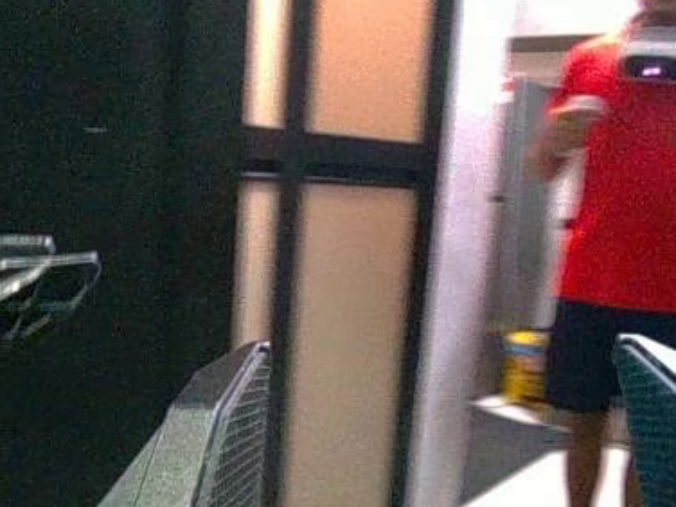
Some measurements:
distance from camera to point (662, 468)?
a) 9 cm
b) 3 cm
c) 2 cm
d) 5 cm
a) 9 cm
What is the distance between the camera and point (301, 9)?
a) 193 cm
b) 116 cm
b) 116 cm
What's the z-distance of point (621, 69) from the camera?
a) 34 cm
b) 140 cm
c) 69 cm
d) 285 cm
b) 140 cm
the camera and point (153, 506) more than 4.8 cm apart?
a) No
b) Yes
b) Yes
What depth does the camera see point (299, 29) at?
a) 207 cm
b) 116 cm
b) 116 cm
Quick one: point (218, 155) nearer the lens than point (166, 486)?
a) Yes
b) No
b) No
